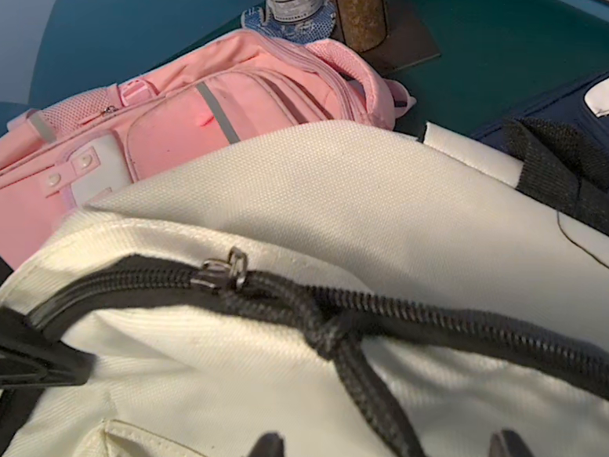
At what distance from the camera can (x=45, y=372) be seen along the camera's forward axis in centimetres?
19.6

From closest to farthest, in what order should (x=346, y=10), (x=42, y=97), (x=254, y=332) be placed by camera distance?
1. (x=254, y=332)
2. (x=346, y=10)
3. (x=42, y=97)

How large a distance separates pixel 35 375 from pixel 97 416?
1.00 inches

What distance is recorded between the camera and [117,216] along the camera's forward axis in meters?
0.20

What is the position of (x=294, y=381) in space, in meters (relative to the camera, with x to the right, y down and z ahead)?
(-0.002, 0.042, 0.164)

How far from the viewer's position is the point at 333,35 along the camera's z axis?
705 millimetres

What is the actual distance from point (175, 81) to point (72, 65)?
19.0cm

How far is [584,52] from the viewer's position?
0.56 meters

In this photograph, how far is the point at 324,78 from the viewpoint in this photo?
0.55 meters

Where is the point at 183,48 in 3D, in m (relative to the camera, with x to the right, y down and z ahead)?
(-0.178, -0.259, 0.816)

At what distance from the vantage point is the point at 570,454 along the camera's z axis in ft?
0.49

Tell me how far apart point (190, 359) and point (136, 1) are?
689 millimetres

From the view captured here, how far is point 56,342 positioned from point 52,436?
39 millimetres

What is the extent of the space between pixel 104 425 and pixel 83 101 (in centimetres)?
54.9

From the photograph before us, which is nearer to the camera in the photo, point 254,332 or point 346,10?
point 254,332

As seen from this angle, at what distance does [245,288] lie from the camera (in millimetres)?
167

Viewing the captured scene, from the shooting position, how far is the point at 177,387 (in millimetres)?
189

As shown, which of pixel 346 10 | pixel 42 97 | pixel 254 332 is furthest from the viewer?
pixel 42 97

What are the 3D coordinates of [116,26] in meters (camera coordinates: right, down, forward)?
(-0.257, -0.267, 0.758)

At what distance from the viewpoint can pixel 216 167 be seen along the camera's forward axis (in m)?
0.21

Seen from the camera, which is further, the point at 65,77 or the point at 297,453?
the point at 65,77
